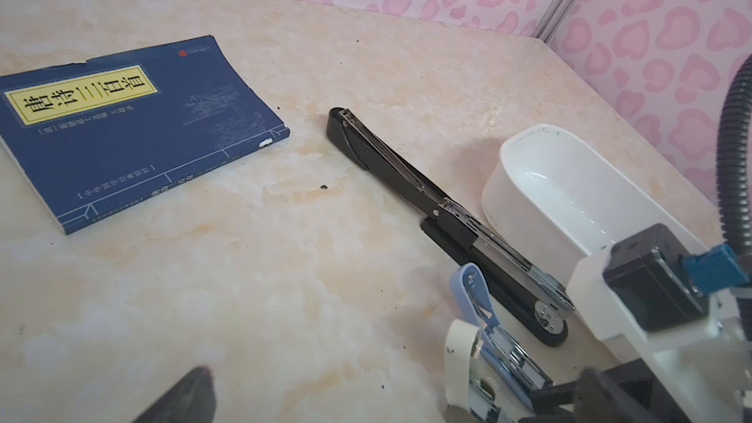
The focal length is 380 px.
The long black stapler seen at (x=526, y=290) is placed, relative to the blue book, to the right in this shot.
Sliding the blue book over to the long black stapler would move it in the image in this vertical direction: down.
